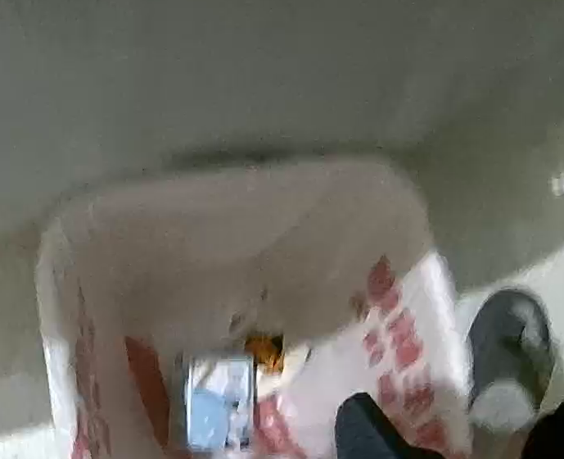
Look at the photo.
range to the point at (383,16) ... 0.121m
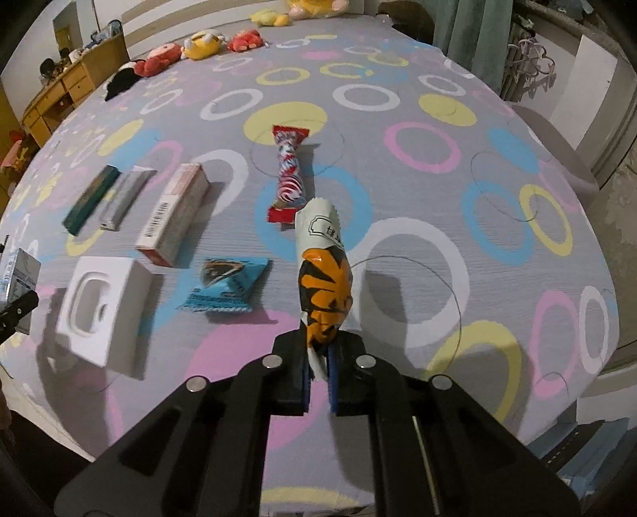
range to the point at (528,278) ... 0.172m
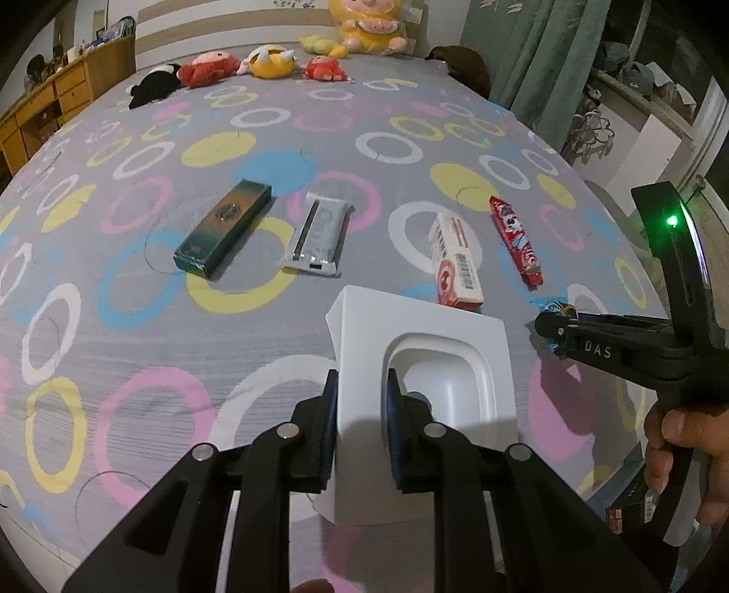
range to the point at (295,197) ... 0.271m
